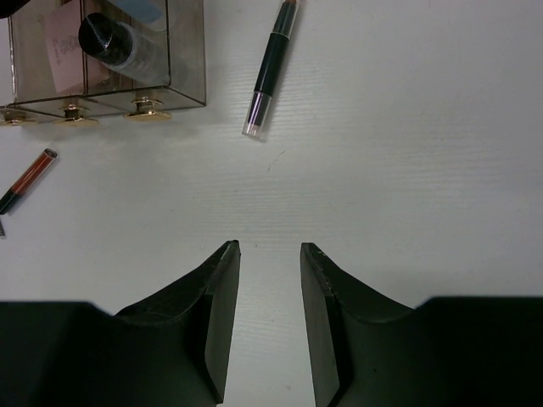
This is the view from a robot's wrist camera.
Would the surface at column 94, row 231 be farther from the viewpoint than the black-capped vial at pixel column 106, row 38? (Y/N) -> Y
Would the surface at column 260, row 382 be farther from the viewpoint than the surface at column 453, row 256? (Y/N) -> Y
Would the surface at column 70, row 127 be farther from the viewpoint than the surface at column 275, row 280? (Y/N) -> Y
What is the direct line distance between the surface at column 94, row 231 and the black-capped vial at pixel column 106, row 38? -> about 7.9 inches
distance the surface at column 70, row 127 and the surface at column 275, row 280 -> about 10.5 inches
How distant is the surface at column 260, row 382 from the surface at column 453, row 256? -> about 7.8 inches
